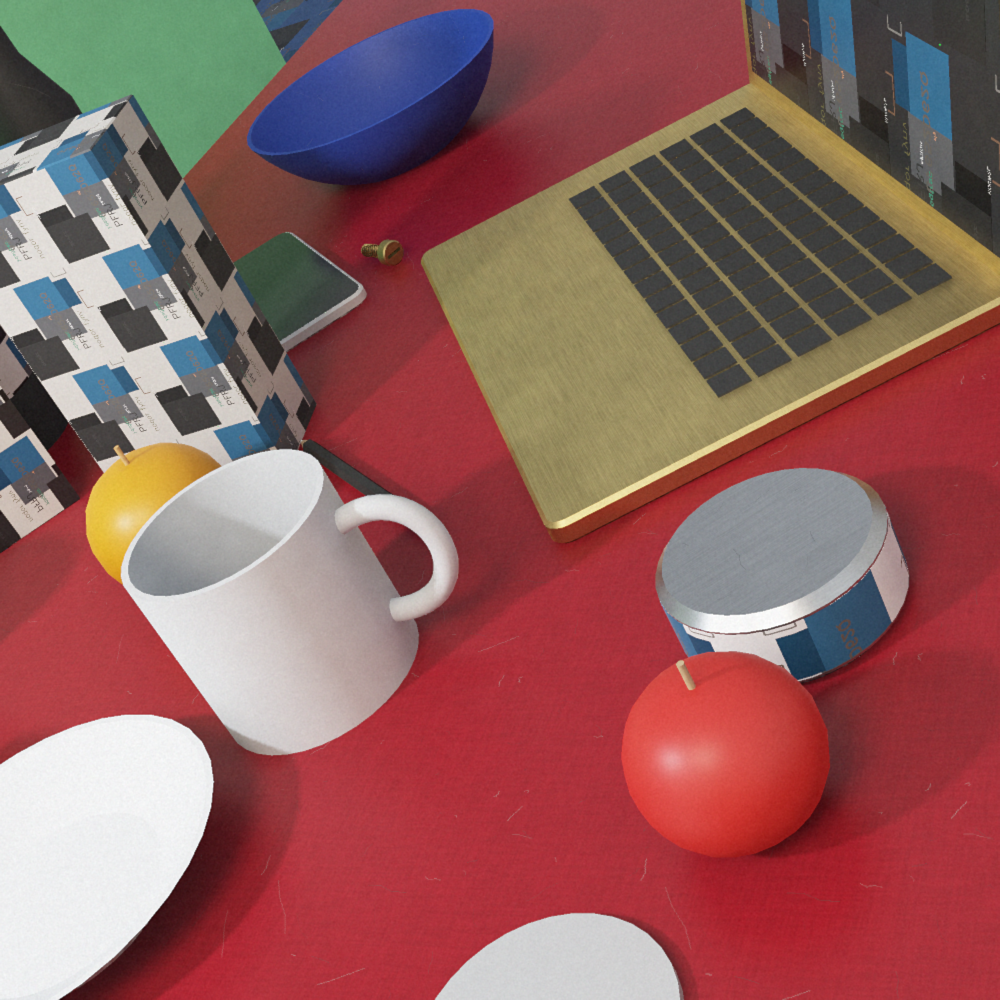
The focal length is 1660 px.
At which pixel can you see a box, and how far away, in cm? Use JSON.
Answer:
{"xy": [135, 298], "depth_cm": 79.8}

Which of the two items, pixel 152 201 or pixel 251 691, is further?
pixel 152 201

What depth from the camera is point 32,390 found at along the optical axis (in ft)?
3.269

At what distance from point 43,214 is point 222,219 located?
423 millimetres

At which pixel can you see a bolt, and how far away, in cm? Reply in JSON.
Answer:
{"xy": [385, 252], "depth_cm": 99.0}

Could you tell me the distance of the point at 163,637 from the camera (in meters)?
0.648

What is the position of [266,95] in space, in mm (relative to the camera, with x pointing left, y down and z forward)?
(195, -338, 1390)

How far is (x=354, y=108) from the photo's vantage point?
1.195 m

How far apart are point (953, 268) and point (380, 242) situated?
42.5 cm

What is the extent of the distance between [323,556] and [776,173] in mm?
357

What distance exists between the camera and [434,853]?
1.910ft

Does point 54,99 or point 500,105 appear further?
point 500,105

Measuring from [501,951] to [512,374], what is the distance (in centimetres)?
34.4

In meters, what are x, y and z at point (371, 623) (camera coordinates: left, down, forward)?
(0.051, 0.049, 0.655)

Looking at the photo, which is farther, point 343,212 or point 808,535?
point 343,212

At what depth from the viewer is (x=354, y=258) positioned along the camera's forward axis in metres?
1.034

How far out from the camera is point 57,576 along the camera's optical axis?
86.8 cm

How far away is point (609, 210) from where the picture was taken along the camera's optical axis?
2.954 feet

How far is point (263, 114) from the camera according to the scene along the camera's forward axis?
1.164 m
